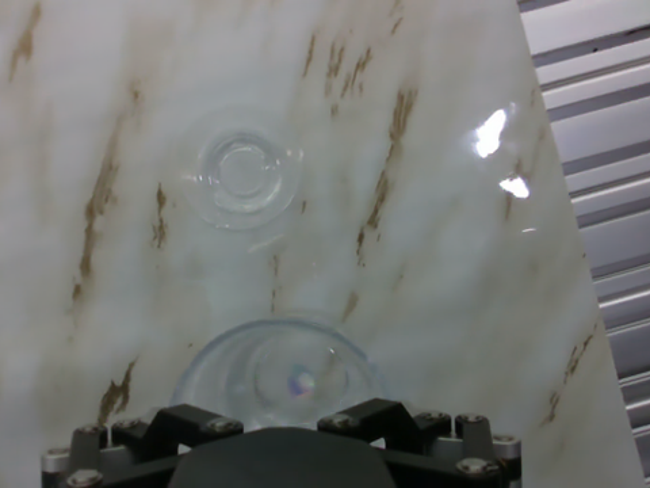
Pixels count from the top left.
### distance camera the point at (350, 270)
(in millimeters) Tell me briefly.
The distance between the lens and the point at (350, 270) is 441 millimeters.

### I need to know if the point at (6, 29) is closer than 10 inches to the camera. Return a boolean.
false

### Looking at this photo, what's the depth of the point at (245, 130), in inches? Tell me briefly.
The camera sees the point at (245, 130) at a depth of 16.8 inches.

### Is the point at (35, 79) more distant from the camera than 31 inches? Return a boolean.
false

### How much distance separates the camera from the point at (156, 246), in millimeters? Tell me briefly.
The z-distance from the camera to the point at (156, 246) is 428 millimeters.

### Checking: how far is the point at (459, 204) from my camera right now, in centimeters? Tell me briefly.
The depth of the point at (459, 204) is 44.4 centimeters.

